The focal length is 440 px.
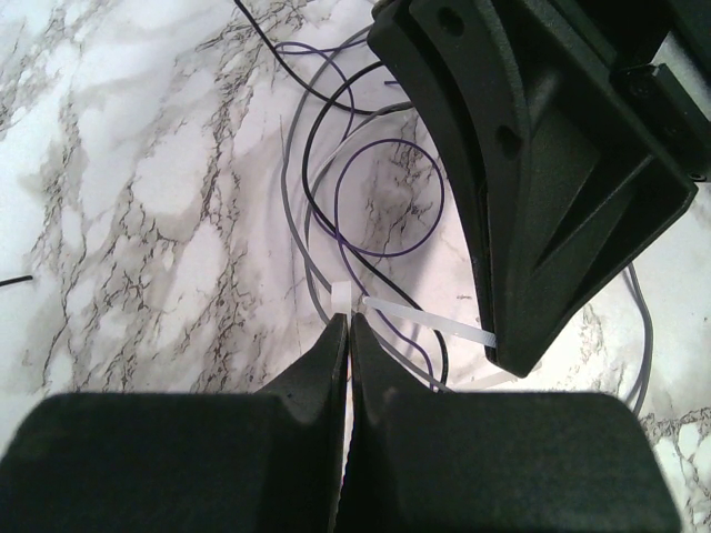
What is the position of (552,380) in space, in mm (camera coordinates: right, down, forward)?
(105, 60, 229)

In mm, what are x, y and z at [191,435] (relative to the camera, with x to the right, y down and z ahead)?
(-12, 12, 32)

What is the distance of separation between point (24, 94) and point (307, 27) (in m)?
0.192

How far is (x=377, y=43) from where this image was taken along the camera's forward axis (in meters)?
0.130

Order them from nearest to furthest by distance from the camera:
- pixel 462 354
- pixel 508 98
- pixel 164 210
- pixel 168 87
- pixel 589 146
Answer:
pixel 508 98 → pixel 589 146 → pixel 462 354 → pixel 164 210 → pixel 168 87

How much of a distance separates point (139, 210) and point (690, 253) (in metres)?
0.326

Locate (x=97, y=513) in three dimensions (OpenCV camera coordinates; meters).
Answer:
(-0.017, 0.016, 0.029)

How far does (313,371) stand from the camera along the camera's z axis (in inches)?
3.69

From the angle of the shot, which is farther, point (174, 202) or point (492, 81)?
point (174, 202)

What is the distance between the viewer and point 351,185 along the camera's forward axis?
264mm

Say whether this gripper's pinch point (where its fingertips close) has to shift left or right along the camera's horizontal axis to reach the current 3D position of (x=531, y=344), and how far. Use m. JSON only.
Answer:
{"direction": "right", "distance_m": 0.065}

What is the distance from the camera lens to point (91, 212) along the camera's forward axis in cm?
25.8

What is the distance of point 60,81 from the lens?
11.28 inches

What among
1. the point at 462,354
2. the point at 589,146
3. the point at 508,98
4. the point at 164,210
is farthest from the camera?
the point at 164,210

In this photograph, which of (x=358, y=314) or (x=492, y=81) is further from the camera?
(x=358, y=314)

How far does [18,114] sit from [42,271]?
0.371 ft

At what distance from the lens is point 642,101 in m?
0.112

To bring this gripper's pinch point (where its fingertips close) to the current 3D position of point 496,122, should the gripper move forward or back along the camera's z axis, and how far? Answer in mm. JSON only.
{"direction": "back", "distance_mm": 37}

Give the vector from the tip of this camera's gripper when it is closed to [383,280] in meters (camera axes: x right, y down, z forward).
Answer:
(0.022, -0.011, 0.094)

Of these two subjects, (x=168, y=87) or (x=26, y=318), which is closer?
(x=26, y=318)

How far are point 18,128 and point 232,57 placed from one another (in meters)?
0.144

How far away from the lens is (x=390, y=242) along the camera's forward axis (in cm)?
25.3

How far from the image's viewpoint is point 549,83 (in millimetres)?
110

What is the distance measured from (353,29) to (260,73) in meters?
0.073

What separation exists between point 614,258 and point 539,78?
0.065 meters

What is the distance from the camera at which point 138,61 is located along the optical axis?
0.958ft

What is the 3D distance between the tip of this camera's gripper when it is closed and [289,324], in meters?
0.094
